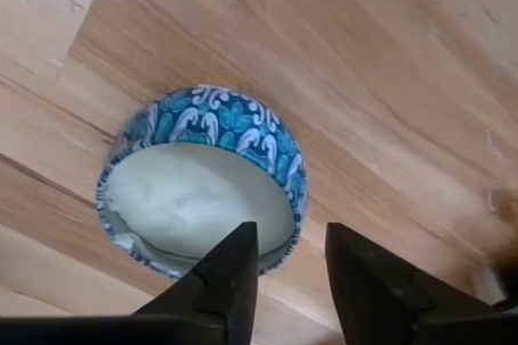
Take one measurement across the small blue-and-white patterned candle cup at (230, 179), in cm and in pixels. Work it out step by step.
Real size ≈ 6.4 cm
Opposite edges: (98, 185), (306, 176)
Size in the image = sqrt((306 - 98)^2 + (185 - 176)^2) = 208 px
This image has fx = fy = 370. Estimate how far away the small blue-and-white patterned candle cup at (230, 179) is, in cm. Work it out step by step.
Depth = focal length * real size / size in the image = 370 * 6.4 / 208 = 11.4 cm
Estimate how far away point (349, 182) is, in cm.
15.2
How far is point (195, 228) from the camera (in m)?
0.13
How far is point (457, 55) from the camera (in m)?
0.12
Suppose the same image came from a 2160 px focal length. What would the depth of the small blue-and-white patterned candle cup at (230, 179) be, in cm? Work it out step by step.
Depth = focal length * real size / size in the image = 2160 * 6.4 / 208 = 66.5 cm
